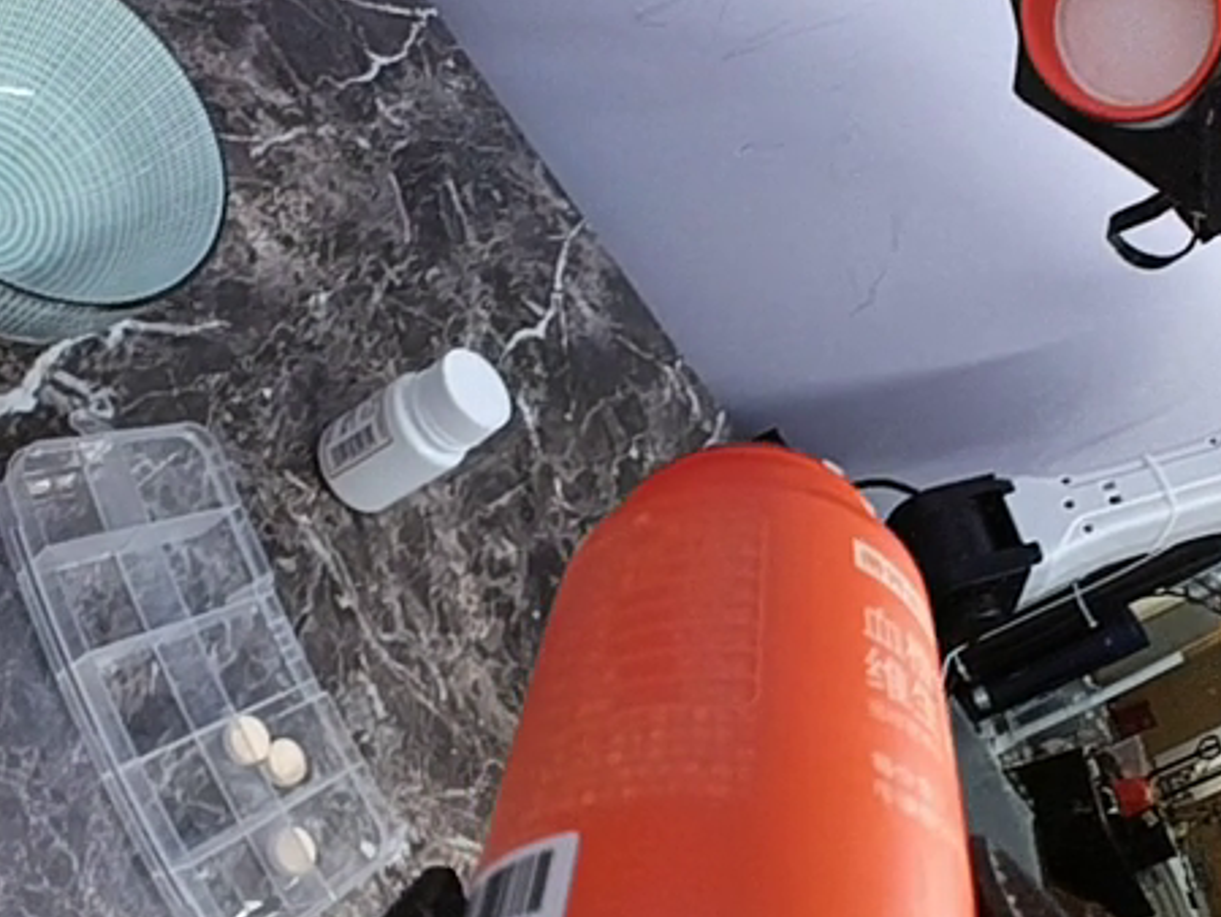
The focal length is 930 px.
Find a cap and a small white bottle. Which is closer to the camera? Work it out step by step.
Cap: pixel (1127, 1), depth ≈ 18.2 cm
Small white bottle: pixel (413, 430), depth ≈ 27.3 cm
Compare the depths: 18.2 < 27.3
Closer to the camera: cap
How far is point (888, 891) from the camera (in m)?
0.07
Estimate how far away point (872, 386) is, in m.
0.74
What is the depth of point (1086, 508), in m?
0.51
